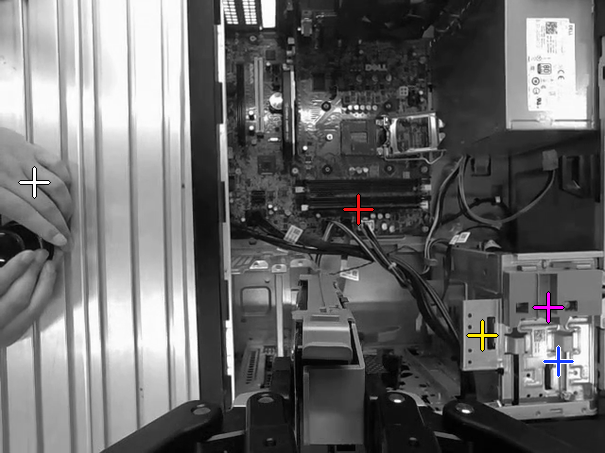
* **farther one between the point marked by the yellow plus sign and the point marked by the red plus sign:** the point marked by the red plus sign
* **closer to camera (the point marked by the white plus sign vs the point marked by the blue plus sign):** the point marked by the blue plus sign
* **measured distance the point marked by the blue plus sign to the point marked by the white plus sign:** 21.4 inches
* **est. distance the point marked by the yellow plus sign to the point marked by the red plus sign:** 7.5 inches
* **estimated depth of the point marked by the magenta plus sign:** 12.3 inches
